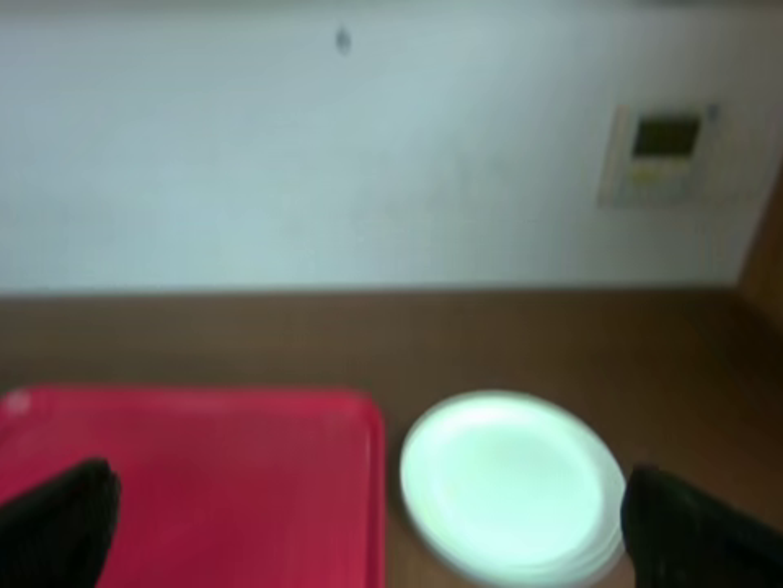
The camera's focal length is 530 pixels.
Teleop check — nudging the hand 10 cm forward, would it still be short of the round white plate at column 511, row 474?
Yes.

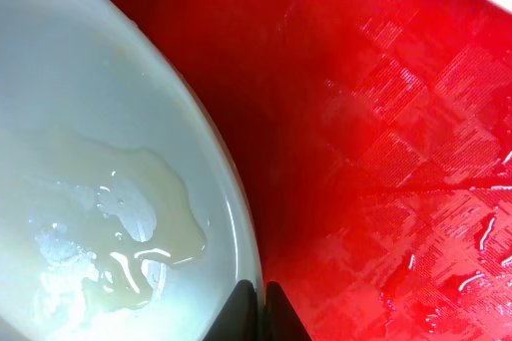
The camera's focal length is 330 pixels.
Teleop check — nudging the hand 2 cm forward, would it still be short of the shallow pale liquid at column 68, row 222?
Yes.

